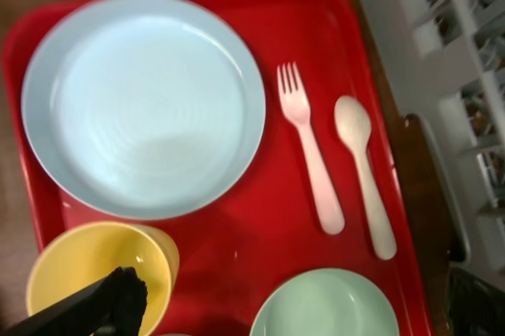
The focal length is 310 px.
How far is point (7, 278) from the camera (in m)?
0.24
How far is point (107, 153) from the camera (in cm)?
25.8
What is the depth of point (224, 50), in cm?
27.5
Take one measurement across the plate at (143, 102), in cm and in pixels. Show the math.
Real size ≈ 18.5 cm
Edges: (22, 109), (265, 109)
Size in pixels = 265 - 22 = 243 px
